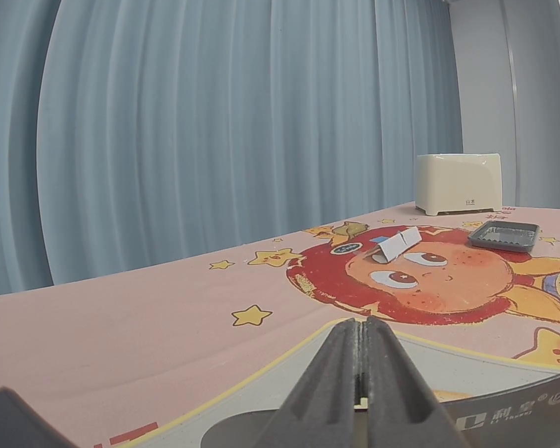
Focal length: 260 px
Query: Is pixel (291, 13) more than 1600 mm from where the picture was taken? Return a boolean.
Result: false
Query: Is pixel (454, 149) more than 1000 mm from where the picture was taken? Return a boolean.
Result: true
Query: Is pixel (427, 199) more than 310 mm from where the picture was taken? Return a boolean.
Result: true
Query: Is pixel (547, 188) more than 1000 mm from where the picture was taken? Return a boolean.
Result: true
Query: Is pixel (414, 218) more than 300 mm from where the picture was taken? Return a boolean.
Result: true
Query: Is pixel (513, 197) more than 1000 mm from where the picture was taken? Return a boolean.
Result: true
